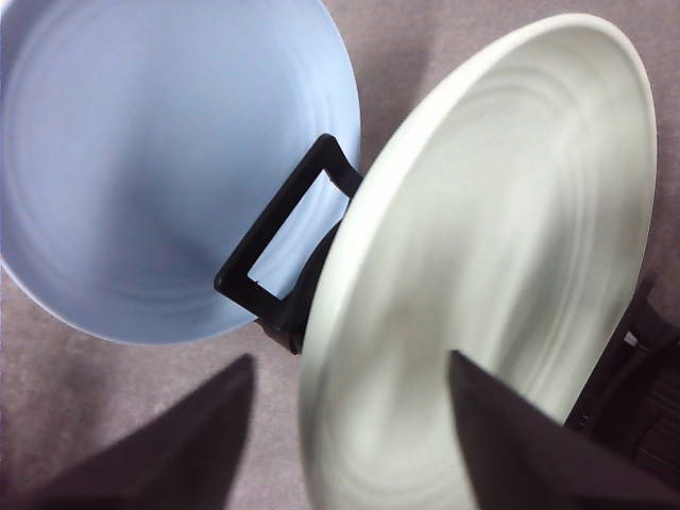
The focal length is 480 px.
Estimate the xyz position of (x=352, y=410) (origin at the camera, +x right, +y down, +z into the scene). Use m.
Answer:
(0.001, 0.044, 0.135)

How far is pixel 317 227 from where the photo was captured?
30.8 centimetres

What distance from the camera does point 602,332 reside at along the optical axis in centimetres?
23.0

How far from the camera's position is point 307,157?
0.26m

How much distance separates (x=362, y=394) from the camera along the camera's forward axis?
0.458 feet

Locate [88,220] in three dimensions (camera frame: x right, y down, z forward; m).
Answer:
(-0.121, -0.015, 0.225)

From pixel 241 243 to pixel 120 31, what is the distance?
0.359ft

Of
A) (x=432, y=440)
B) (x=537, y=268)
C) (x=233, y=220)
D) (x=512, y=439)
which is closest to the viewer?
(x=512, y=439)

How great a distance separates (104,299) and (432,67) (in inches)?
10.88

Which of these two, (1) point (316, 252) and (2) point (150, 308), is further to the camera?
(1) point (316, 252)

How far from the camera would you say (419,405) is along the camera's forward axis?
0.568ft

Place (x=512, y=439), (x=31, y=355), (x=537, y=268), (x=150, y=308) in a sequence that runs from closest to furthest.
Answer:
(x=512, y=439) < (x=537, y=268) < (x=150, y=308) < (x=31, y=355)

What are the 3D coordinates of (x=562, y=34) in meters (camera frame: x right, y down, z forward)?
(0.059, -0.061, 0.135)

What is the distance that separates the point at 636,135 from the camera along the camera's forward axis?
0.20 meters

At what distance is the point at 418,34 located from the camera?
0.38 meters

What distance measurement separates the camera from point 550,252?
21.8 cm

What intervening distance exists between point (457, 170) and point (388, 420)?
0.08 metres

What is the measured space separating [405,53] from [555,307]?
24.0 cm

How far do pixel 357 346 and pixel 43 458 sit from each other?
0.997 feet

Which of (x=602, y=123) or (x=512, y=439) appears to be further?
(x=602, y=123)

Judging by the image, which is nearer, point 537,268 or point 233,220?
point 537,268

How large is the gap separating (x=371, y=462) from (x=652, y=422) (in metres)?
0.16

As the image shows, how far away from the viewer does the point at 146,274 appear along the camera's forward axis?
0.25 meters
